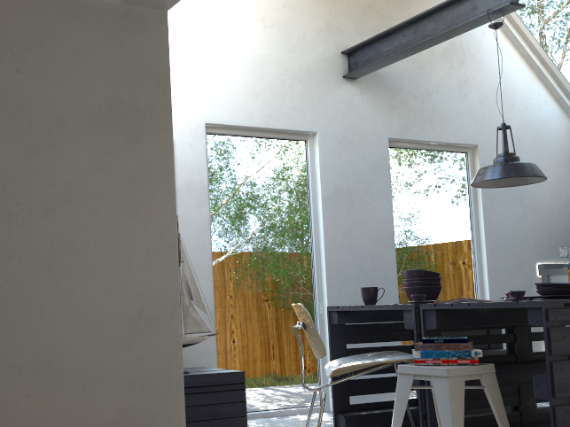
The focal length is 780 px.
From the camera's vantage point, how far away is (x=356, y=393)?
201 inches

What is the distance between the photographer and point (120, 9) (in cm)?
333

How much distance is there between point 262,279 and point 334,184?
0.97 m

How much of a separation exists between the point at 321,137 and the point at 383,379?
194 centimetres

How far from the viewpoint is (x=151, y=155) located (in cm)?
332

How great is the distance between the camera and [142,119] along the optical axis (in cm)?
332

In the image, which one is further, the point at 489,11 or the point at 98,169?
the point at 489,11

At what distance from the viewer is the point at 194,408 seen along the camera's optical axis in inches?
179

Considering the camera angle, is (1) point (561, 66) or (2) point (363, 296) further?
(1) point (561, 66)

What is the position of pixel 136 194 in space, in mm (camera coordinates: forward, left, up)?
(3255, 629, 83)

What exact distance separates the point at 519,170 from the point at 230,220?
194cm

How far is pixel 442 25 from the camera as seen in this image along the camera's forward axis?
5.60m

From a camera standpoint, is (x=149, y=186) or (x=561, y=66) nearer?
(x=149, y=186)

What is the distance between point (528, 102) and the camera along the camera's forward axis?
7520 millimetres

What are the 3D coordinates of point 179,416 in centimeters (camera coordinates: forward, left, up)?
(324, 45, -86)

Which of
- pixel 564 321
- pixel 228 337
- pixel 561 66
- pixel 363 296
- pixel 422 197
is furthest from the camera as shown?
pixel 561 66

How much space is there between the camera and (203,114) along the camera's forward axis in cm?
559

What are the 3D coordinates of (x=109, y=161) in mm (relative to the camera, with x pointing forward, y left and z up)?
(3203, 731, 221)

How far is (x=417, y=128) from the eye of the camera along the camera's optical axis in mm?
6730

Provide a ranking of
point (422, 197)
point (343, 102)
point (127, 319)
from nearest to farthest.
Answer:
point (127, 319) → point (343, 102) → point (422, 197)

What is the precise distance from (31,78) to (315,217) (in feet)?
10.9

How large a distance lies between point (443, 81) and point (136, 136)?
166 inches

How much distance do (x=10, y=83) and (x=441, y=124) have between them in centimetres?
456
